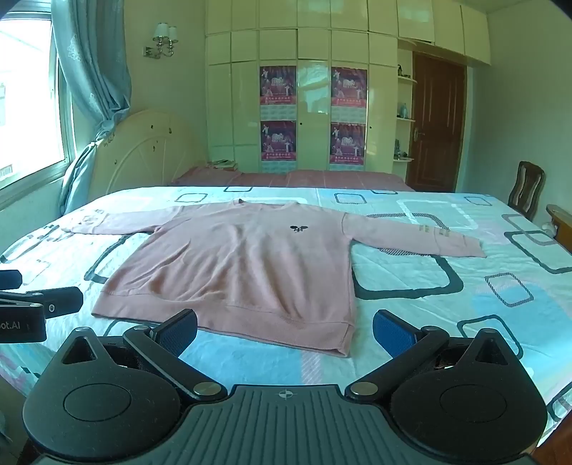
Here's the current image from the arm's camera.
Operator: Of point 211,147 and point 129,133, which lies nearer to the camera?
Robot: Point 129,133
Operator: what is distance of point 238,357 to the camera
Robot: Roughly 13.3 in
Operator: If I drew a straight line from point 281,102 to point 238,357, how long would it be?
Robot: Roughly 108.5 in
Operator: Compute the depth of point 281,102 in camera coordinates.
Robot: Roughly 99.5 in
